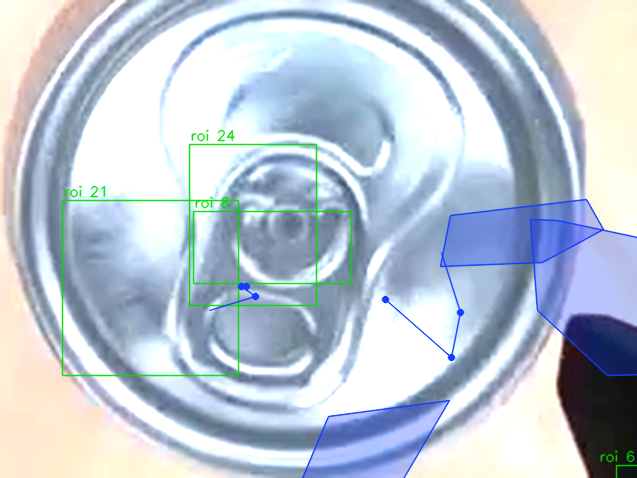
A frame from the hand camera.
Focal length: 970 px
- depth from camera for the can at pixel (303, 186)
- 0.118 metres or so.
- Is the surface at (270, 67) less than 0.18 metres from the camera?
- Yep
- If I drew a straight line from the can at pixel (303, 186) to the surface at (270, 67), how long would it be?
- It's about 0.015 metres.
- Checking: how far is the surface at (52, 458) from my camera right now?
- Looks like 0.229 metres.
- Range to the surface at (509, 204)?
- I'd say 0.122 metres.
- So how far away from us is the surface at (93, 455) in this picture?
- About 0.229 metres.
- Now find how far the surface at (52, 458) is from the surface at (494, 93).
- About 0.156 metres.
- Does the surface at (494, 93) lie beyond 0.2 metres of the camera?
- Nope
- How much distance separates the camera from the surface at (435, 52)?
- About 0.117 metres.
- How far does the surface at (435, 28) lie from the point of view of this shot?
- I'd say 0.116 metres.
